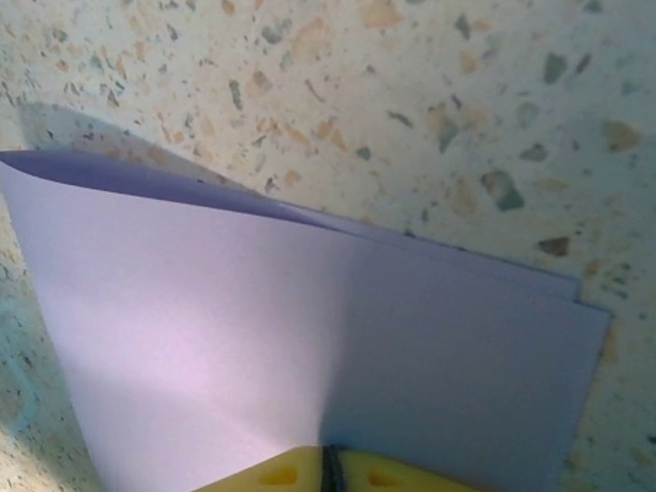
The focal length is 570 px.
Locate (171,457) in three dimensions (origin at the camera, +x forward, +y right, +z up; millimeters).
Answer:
(117, -33, -45)

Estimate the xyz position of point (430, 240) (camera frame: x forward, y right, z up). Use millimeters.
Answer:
(66, 12, 1)

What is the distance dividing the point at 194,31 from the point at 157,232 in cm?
3.1

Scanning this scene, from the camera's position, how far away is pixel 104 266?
0.100 metres

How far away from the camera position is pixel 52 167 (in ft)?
0.322

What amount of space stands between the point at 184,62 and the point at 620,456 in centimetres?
7.2

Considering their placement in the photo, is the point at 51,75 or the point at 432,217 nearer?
the point at 432,217

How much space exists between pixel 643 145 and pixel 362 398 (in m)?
0.049

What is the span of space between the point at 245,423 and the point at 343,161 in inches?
2.09

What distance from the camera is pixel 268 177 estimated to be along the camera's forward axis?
2.97 inches

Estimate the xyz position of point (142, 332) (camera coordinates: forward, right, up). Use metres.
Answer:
(0.102, -0.034, -0.016)

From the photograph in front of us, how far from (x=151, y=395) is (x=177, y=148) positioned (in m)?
0.053

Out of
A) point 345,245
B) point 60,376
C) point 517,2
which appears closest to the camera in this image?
point 517,2

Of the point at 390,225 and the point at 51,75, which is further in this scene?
the point at 51,75

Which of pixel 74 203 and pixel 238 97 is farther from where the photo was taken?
pixel 74 203

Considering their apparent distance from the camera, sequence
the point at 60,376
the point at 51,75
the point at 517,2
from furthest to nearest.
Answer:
the point at 60,376, the point at 51,75, the point at 517,2

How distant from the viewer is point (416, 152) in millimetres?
62

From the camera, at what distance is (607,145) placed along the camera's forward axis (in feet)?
0.169

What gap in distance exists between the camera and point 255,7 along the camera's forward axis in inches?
2.62

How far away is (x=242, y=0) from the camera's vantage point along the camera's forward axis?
0.067m

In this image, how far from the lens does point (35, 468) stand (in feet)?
0.595

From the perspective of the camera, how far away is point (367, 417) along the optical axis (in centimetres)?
8.1

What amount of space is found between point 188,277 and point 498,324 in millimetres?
48
